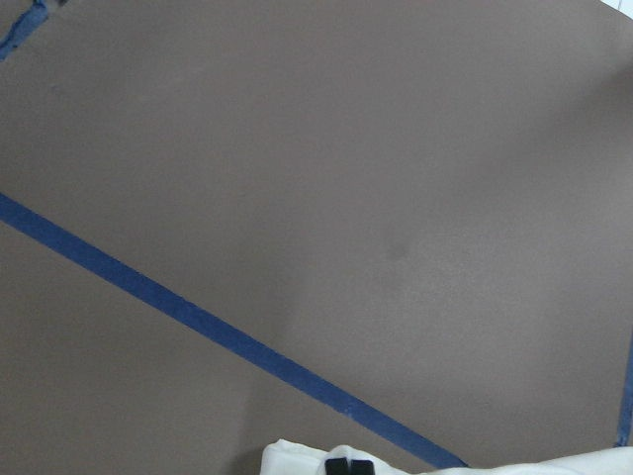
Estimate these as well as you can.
Quick one: depth of the spot at (2, 251)? Give it in cm. -> 19.5
Quick one: depth of the spot at (522, 160)? Give it in cm. -> 31.6
Quick one: depth of the spot at (245, 430)? Give it in cm. -> 20.6
Quick one: depth of the spot at (94, 72)? Give it in cm. -> 23.1
